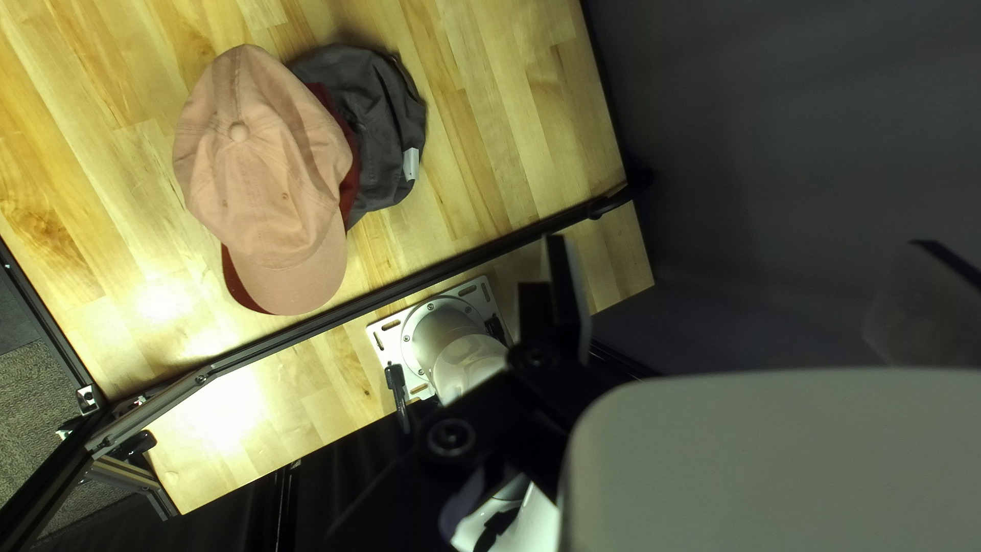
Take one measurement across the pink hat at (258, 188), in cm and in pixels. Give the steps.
Actual span ≈ 16.6 cm
Opposite edges: (206, 226), (341, 130)
Span in the image = √((341 - 206)² + (226 - 130)²) = 166 px
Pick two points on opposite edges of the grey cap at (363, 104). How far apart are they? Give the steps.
Actual span ≈ 18.6 cm
Opposite edges: (341, 44), (399, 200)
Span in the image = √((399 - 341)² + (200 - 44)²) = 166 px
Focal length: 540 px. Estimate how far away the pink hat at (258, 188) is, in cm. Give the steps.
Distance = focal length · actual span / span in the image = 540 · 16.6 / 166 = 54.0 cm
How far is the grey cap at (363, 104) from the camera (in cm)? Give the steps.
Distance = focal length · actual span / span in the image = 540 · 18.6 / 166 = 60.5 cm
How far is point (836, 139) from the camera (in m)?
0.500
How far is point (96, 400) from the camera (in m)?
0.631
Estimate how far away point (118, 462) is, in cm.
60.8
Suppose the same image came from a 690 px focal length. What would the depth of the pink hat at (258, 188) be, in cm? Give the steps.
Distance = focal length · actual span / span in the image = 690 · 16.6 / 166 = 69.0 cm
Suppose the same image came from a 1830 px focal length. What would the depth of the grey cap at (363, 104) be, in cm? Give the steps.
Distance = focal length · actual span / span in the image = 1830 · 18.6 / 166 = 205.0 cm
